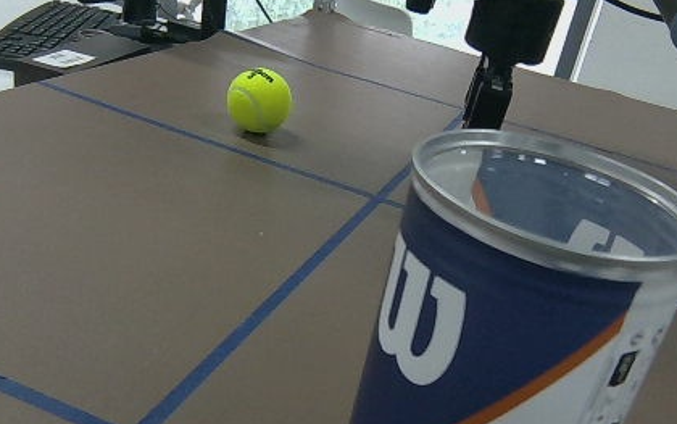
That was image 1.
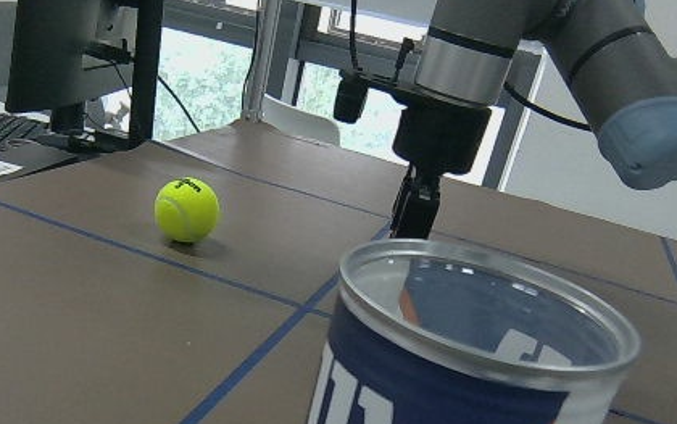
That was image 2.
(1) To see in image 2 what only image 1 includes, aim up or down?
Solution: Down.
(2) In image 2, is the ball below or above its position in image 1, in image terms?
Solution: Below.
